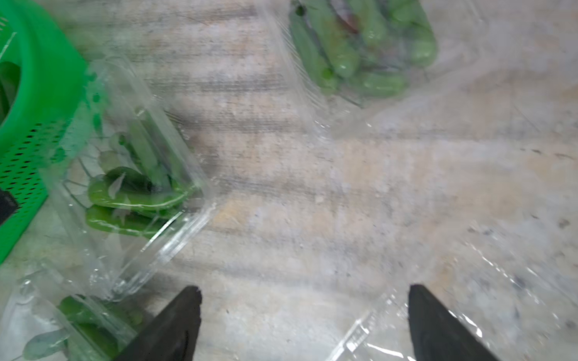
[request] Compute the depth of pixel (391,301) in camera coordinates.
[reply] Roughly 22.6cm
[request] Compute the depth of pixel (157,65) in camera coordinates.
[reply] Roughly 29.8cm
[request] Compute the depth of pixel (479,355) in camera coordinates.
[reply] Roughly 6.5cm
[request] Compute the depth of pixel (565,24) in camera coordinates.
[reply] Roughly 17.9cm
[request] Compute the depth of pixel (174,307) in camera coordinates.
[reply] Roughly 8.6cm
